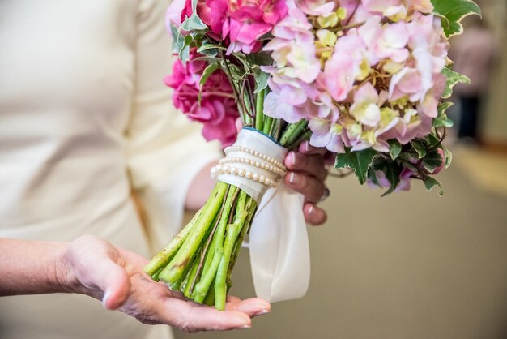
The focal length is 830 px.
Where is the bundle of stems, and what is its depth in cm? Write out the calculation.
Position in the image: (219, 223)
Edge pixels: (183, 293), (275, 119)
Span in the image = sqrt((275 - 183)**2 + (293 - 119)**2) = 197 px
Physical span ~ 16.4 cm
Distance = focal length * physical span / span in the image = 830 * 16.4 / 197 = 69.1 cm
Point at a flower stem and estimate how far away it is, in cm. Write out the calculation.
Position in the image: (228, 252)
Edge pixels: (215, 307), (243, 191)
Span in the image = sqrt((243 - 215)**2 + (307 - 191)**2) = 119 px
Physical span ~ 9.8 cm
Distance = focal length * physical span / span in the image = 830 * 9.8 / 119 = 68.4 cm
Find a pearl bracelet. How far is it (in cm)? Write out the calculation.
Position in the image: (242, 173)
Edge pixels: (211, 168), (277, 182)
Span in the image = sqrt((277 - 211)**2 + (182 - 168)**2) = 67 px
Physical span ~ 5.7 cm
Distance = focal length * physical span / span in the image = 830 * 5.7 / 67 = 70.6 cm
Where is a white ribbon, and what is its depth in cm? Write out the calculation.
Position in the image: (274, 228)
Edge pixels: (253, 130), (287, 299)
Span in the image = sqrt((287 - 253)**2 + (299 - 130)**2) = 172 px
Physical span ~ 16.4 cm
Distance = focal length * physical span / span in the image = 830 * 16.4 / 172 = 79.1 cm
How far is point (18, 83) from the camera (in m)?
0.789
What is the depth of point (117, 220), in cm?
89.3
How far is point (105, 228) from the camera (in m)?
0.878
